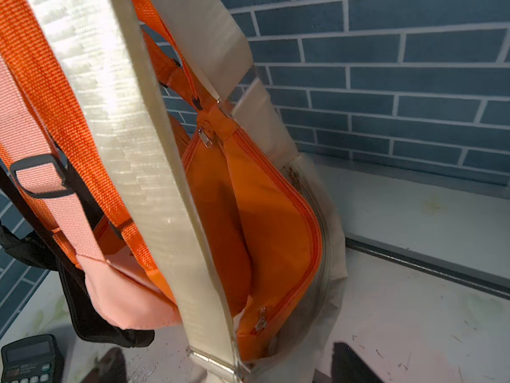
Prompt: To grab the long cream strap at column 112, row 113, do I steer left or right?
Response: left

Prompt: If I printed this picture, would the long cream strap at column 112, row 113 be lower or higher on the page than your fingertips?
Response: higher

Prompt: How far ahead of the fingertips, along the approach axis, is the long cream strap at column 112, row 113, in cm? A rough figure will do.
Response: 3

